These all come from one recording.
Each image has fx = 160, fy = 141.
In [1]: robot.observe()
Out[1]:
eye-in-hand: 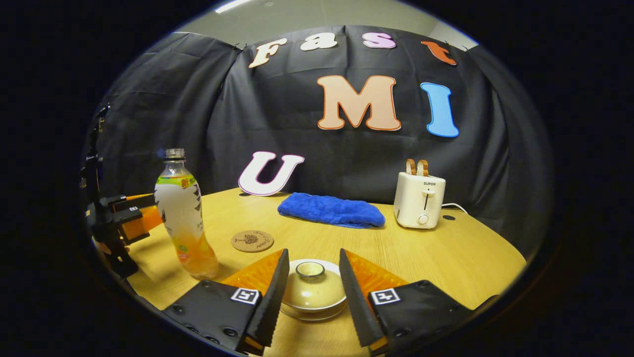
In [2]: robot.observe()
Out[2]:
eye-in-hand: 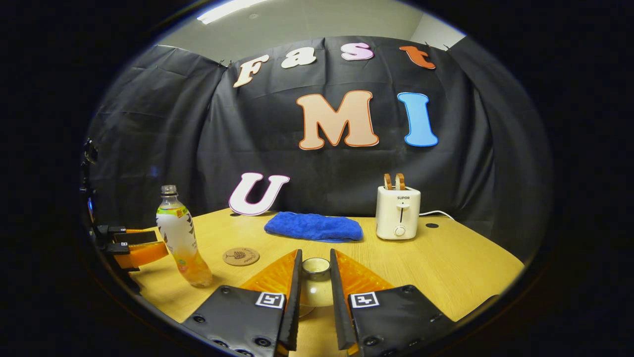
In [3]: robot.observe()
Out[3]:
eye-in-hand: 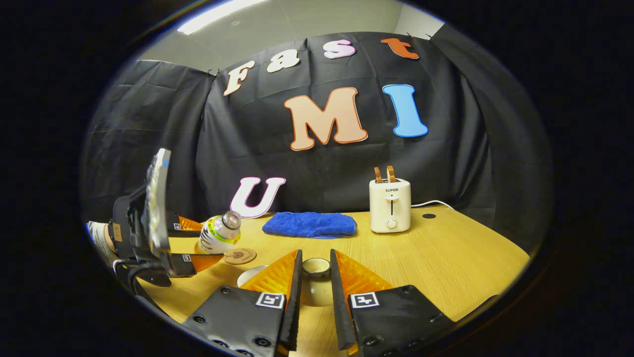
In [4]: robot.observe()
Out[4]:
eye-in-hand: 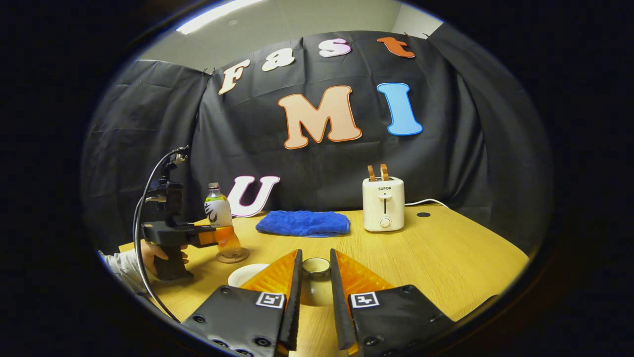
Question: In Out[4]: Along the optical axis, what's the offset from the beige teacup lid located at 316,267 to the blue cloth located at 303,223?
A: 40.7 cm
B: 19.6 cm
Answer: A

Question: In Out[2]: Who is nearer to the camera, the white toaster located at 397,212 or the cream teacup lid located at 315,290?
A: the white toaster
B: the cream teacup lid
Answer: B

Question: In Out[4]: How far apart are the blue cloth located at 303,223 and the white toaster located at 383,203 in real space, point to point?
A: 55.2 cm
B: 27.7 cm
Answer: B

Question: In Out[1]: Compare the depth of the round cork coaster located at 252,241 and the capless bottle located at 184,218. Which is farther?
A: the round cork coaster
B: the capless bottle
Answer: A

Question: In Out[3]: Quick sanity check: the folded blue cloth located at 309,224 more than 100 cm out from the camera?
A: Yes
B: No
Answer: B

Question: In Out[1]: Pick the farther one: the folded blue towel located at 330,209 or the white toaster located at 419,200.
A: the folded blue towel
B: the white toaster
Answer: A

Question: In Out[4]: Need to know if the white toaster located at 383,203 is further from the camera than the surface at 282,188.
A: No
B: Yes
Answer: A

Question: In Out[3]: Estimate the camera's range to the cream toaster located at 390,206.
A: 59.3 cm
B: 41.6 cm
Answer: B

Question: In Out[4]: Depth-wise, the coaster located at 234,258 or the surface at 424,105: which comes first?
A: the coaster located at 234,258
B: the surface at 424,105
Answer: A

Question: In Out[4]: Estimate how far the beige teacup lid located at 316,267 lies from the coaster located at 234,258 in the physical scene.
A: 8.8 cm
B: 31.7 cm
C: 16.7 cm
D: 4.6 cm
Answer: B

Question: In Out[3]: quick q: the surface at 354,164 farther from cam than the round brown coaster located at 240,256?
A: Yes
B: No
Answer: A

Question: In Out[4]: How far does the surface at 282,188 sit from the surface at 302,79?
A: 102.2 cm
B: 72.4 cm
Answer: B

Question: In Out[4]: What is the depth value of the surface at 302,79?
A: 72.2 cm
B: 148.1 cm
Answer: A

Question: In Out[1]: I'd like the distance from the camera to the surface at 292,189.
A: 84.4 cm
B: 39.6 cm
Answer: A

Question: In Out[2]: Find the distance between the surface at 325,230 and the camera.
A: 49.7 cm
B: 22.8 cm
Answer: A

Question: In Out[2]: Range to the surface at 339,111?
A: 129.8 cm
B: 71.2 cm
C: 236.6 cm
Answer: B

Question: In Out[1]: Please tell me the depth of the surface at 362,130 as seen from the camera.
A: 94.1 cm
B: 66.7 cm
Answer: B

